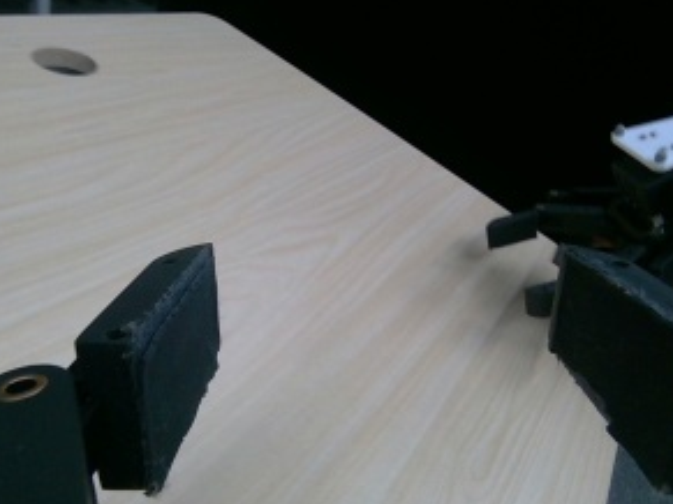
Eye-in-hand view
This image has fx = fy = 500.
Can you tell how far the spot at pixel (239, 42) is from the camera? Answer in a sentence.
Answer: It's 592 mm away.
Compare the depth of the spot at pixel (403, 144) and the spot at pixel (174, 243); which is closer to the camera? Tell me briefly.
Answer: the spot at pixel (174, 243)
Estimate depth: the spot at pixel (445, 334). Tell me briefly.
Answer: Approximately 347 mm.
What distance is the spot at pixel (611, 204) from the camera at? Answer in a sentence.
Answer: It's roughly 362 mm from the lens.
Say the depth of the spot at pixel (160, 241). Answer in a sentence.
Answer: The spot at pixel (160, 241) sits about 315 mm away.
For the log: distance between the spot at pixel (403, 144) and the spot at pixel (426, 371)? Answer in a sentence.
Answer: The distance is about 303 mm.
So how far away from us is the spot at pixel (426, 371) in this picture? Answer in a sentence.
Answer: It's about 315 mm away.
